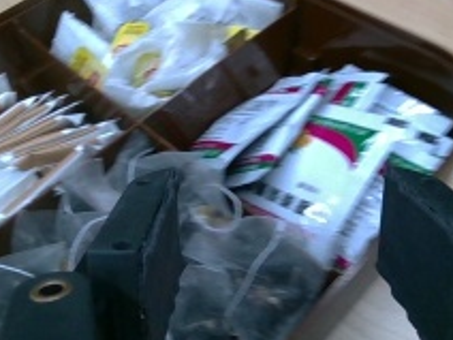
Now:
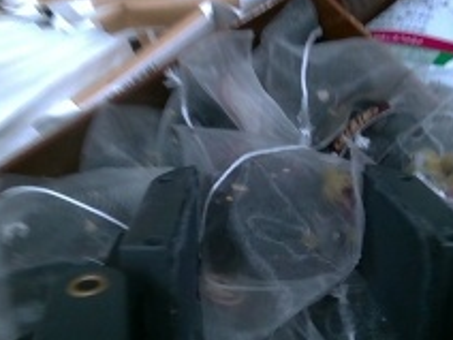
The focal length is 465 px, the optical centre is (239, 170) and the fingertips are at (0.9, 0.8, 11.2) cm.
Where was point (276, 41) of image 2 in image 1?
[122, 160]
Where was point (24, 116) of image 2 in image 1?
out of view
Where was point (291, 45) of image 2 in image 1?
[128, 161]
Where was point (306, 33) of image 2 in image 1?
[139, 152]
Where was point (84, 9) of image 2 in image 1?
[8, 159]
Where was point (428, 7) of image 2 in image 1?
[228, 123]
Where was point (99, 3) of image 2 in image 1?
[17, 154]
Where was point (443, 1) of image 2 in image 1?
[236, 118]
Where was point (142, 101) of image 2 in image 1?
[44, 207]
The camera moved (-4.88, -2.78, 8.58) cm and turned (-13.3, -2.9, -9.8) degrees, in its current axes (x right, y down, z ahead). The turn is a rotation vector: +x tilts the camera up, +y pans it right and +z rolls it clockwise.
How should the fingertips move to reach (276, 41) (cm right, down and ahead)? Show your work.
In image 1: (122, 160)
Lens distortion: small
With the camera's turn undone = (122, 160) rotated by (13.3, 2.9, 9.8) degrees = (156, 32)
Disparity in x = 156 - 276 = -120 px
Pixels from centre = 156 - 239 = -83 px
Depth = (focal length × move right - pixels from centre × move ahead) / disparity = (465 × (-4.88) - (-83) × 8.58) / (-120) = (-2269.2 - (-712.14)) / (-120) = -1557.06 / (-120) = 13.0 cm
Right of the camera = (x - centre x) × depth / focal length = (276 - 239) × 13.0 / 465 = 1.0 cm
Down from the camera = (y - centre y) × depth / focal length = (41 - 170) × 13.0 / 465 = -3.6 cm
Offset = (right, down, depth) - fingertips = (1.0, -3.6, 13.0) - (0.9, 0.8, 11.2) = (0.1, -4.4, 1.8) cm
Between the fingers? no
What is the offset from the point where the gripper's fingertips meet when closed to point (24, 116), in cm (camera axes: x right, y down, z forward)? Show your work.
In image 1: out of view, so can't triangulate
Estimated depth ≈ 12.0 cm
Right of the camera = (x - centre x) × depth / focal length = (24 - 239) × 12.0 / 465 = -5.5 cm
Down from the camera = (y - centre y) × depth / focal length = (116 - 170) × 12.0 / 465 = -1.4 cm
Offset = (right, down, depth) - fingertips = (-5.5, -1.4, 12.0) - (0.9, 0.8, 11.2) = (-6.4, -2.2, 0.8) cm
Between the fingers? no
